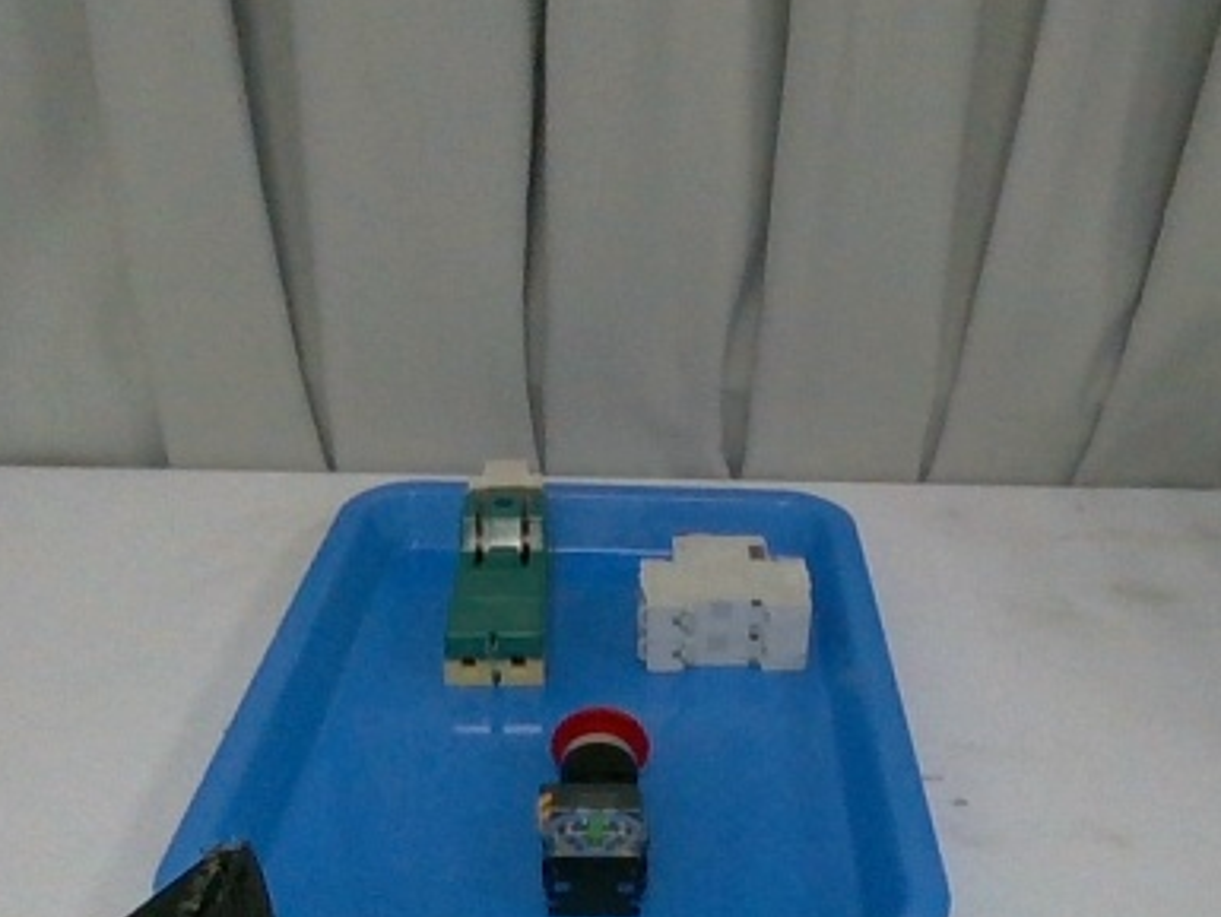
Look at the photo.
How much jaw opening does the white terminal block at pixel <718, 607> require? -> 7.6cm
